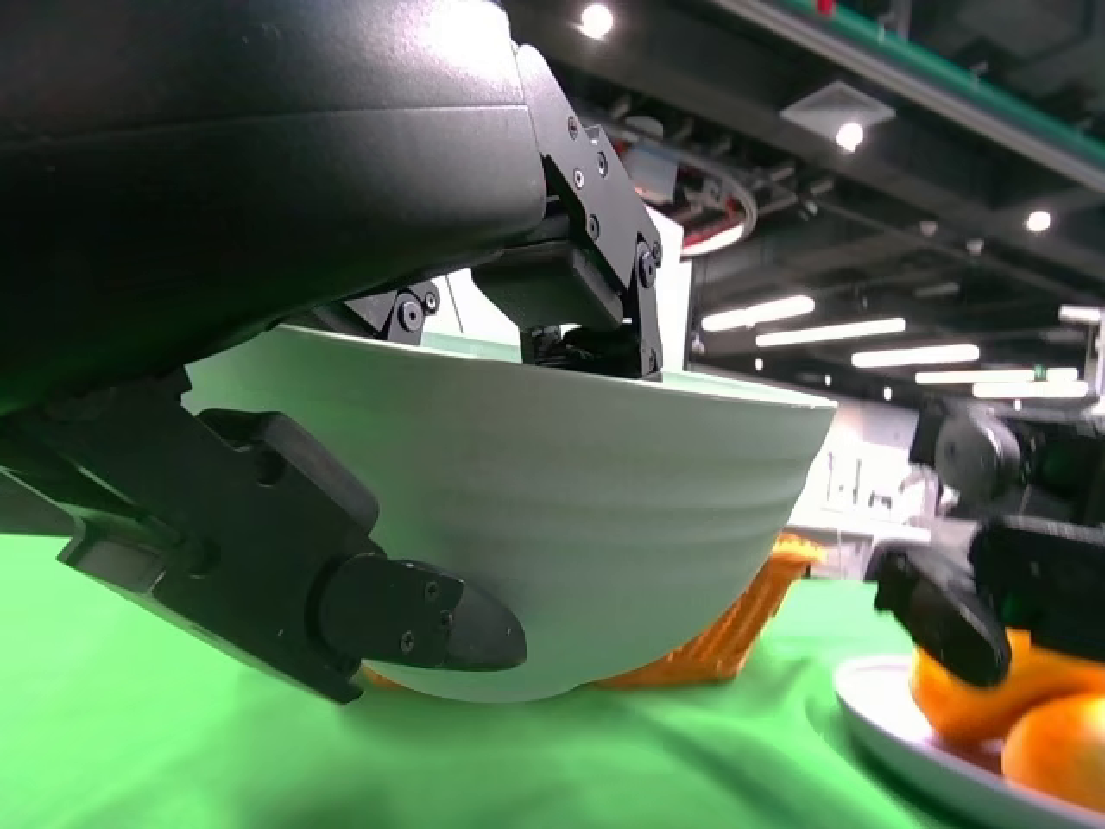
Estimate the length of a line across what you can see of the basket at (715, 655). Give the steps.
Actual span ≈ 12.0 cm
Edges: (655, 686), (823, 553)
Span in pixels = sqrt((823 - 655)^2 + (686 - 553)^2) = 214 px
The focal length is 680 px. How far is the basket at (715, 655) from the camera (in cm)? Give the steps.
Depth = focal length * actual span / span in pixels = 680 * 12.0 / 214 = 38.1 cm
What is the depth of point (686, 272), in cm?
138.2
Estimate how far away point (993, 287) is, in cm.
459.3
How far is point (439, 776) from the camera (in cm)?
25.0
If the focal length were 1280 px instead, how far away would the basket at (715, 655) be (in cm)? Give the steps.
Depth = focal length * actual span / span in pixels = 1280 * 12.0 / 214 = 71.8 cm
